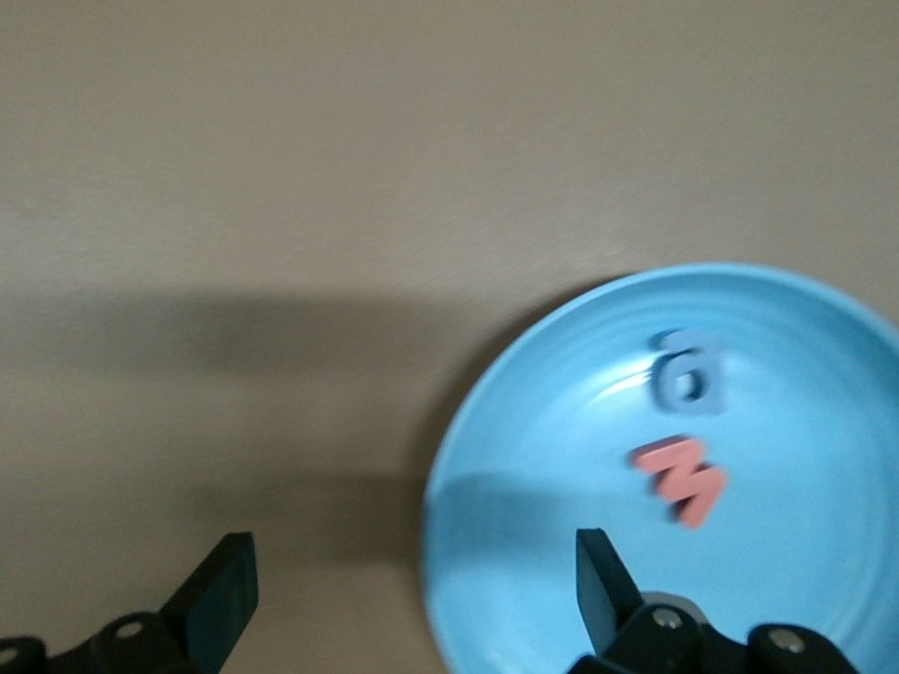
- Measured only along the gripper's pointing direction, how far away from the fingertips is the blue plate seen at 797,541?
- 1.7 inches forward.
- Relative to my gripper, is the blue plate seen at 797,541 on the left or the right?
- Should be right.
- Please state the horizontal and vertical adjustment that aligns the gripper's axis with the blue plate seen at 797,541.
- Move 5.8 inches right and 1.0 inches down.
